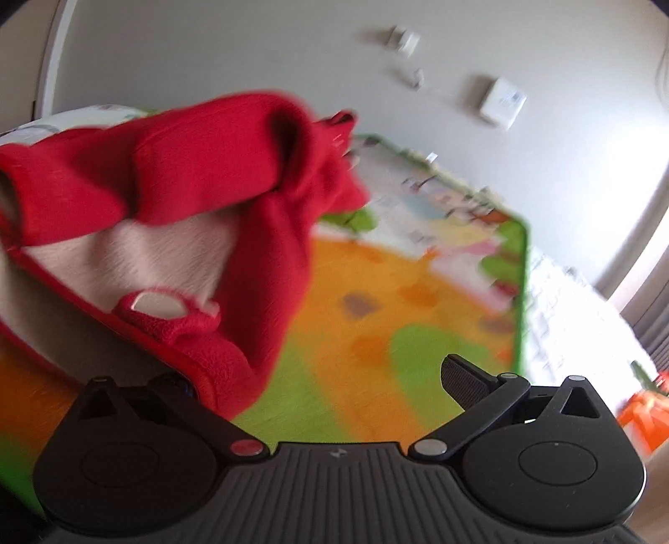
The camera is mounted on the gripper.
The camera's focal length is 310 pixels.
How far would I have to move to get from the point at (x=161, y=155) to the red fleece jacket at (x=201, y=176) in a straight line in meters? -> It's about 0.040 m.
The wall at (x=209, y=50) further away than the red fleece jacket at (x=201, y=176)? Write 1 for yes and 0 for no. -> 1
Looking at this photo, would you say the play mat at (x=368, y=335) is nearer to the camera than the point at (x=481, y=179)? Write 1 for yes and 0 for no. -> 1
